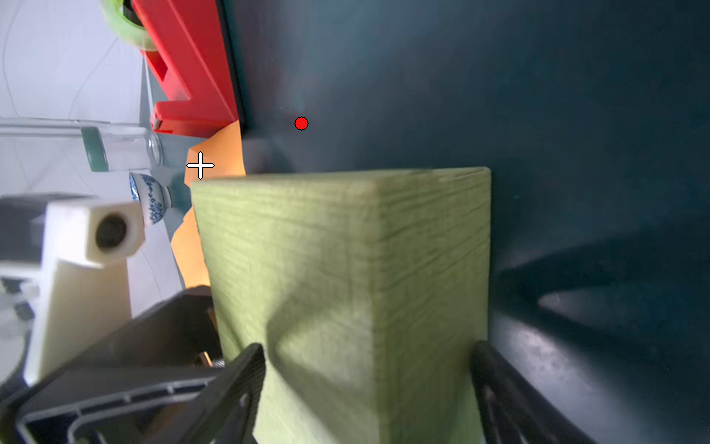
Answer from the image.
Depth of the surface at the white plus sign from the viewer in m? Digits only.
0.249

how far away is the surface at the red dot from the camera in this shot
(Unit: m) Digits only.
0.188

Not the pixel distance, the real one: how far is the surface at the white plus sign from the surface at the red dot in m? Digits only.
0.133

